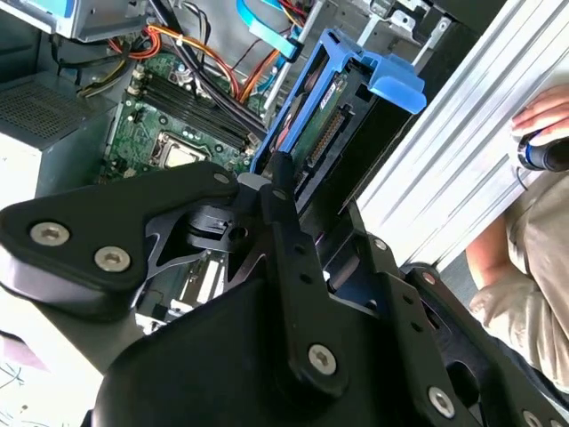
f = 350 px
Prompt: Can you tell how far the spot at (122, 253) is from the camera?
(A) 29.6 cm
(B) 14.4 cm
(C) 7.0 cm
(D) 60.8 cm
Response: (C)

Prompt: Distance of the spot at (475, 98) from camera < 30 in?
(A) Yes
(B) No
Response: (A)

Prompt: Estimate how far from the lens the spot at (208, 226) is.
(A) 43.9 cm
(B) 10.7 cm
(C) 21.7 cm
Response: (B)

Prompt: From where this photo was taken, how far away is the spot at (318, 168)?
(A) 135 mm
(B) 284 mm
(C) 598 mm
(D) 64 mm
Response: (A)

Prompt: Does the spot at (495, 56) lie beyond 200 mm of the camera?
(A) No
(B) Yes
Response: (B)

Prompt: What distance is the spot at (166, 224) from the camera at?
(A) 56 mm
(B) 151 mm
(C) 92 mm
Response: (C)

